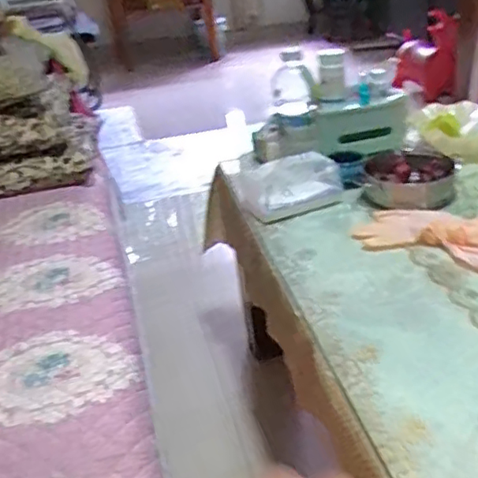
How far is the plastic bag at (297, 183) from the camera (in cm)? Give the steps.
Edges: (240, 196), (341, 178)
Actual size: about 18.0 cm
Size in pixels = sqrt((341 - 240)^2 + (196 - 178)^2) = 103 px
Focal length: about 610 px
Distance = focal length * actual size / size in pixels = 610 * 18.0 / 103 = 106.6 cm
